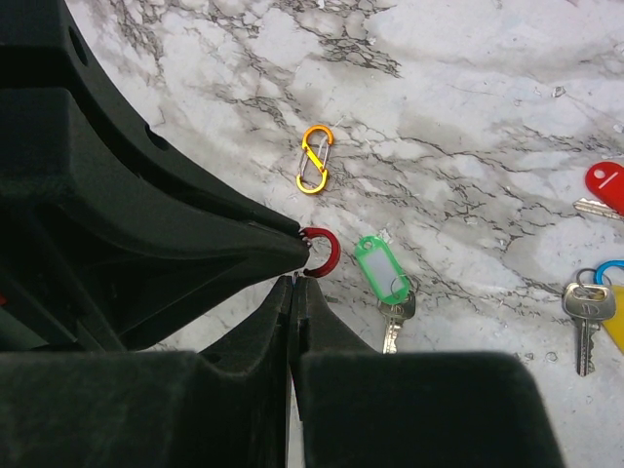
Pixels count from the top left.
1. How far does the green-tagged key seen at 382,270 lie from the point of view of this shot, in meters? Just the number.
0.252
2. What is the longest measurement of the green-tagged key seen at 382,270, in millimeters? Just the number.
49
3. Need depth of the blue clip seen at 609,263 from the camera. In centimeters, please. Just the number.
21.8
